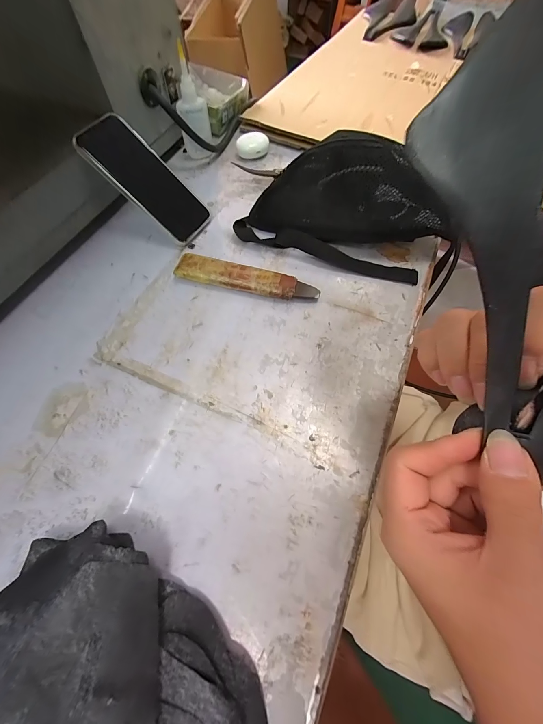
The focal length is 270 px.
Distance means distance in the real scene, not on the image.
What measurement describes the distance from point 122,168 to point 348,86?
0.515m

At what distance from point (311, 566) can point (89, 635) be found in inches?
6.56

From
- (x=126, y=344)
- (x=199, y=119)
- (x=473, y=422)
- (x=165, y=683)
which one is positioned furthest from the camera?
(x=199, y=119)

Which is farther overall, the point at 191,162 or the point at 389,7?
the point at 389,7

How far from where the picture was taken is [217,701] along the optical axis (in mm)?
189

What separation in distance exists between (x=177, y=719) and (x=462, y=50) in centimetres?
114.9

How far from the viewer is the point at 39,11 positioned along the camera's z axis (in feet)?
0.981

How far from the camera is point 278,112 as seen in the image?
503 mm

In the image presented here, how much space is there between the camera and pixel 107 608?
192 millimetres

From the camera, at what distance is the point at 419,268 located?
0.376 m

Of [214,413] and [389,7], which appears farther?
[389,7]

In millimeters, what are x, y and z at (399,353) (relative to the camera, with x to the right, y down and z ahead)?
(151, -10, 323)

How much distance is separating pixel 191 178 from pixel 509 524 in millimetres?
561

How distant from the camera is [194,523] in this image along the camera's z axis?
0.822 ft

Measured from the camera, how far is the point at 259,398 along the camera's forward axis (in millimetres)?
301

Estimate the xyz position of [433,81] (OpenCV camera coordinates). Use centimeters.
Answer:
(33.5, -58.5, 56.6)

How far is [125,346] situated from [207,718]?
0.322 m

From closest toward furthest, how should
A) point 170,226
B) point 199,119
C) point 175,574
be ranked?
point 175,574
point 170,226
point 199,119

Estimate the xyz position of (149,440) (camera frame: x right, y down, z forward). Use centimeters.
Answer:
(-12.5, 8.0, 28.0)

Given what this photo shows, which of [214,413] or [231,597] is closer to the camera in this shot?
[231,597]

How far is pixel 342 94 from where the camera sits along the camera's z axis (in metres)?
0.540

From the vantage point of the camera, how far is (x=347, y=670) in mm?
561

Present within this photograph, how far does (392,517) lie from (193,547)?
180mm
